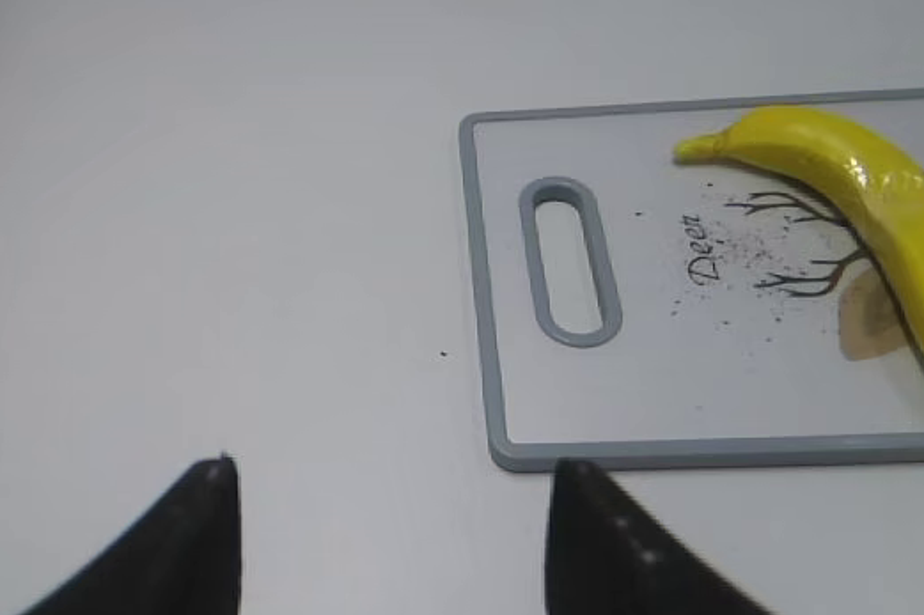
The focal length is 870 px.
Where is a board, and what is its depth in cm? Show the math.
Pixel: (692, 392)
Endpoints: (474, 291), (876, 277)
Apparent size = √((876 − 474)² + (291 − 277)²) = 402 px
Real size ≈ 18.8 cm
Depth = focal length × real size / apparent size = 870 × 18.8 / 402 = 40.7 cm
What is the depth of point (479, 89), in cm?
53.2
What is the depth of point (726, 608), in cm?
8.2
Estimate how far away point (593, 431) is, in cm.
37.4
